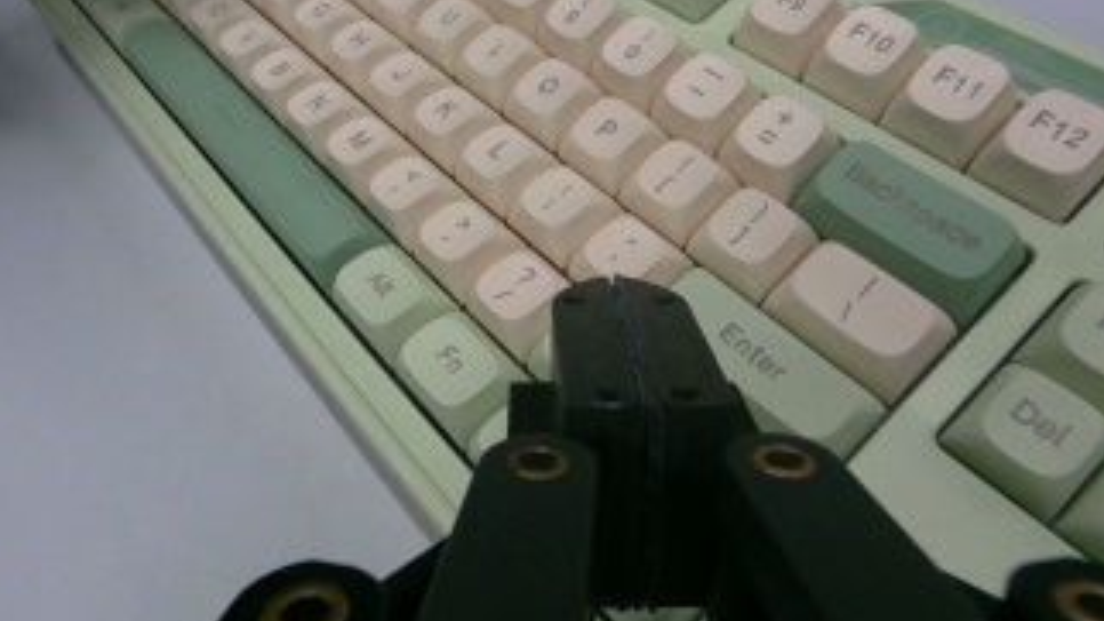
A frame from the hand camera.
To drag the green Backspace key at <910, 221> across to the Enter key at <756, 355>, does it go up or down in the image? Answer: down
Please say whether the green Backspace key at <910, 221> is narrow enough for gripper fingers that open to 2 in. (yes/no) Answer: yes
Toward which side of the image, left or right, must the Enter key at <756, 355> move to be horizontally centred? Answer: left
